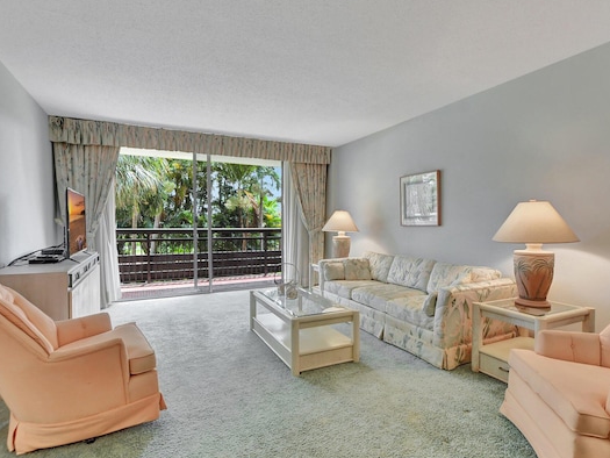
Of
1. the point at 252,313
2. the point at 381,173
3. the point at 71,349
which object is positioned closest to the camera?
the point at 71,349

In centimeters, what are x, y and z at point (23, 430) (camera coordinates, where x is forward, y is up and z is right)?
(178, -101, -140)

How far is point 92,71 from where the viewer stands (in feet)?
9.84

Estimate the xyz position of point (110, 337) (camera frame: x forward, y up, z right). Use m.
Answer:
(2.25, -0.70, -1.24)

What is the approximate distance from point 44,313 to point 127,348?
85 centimetres

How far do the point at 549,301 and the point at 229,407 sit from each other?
2.51m

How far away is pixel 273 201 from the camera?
6782 mm

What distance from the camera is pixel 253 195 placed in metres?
6.86

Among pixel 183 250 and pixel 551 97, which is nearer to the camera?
pixel 551 97

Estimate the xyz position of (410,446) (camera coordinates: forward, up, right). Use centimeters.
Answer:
(173, -113, 55)

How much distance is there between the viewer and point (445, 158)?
3749 mm

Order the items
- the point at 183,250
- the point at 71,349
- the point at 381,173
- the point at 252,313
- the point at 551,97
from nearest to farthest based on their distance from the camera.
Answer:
the point at 71,349, the point at 551,97, the point at 252,313, the point at 381,173, the point at 183,250

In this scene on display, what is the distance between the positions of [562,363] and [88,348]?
8.18 feet

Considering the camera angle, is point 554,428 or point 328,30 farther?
point 328,30

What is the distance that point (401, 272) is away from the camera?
397 centimetres

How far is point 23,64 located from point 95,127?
1683 millimetres

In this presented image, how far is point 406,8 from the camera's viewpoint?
2.01 m

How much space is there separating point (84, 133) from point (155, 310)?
2.44m

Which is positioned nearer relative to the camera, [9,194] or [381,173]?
[9,194]

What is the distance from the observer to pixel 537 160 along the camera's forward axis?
284 centimetres

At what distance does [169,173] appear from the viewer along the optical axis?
7267mm

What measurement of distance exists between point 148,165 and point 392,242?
5.20 m

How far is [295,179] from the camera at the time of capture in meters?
5.81
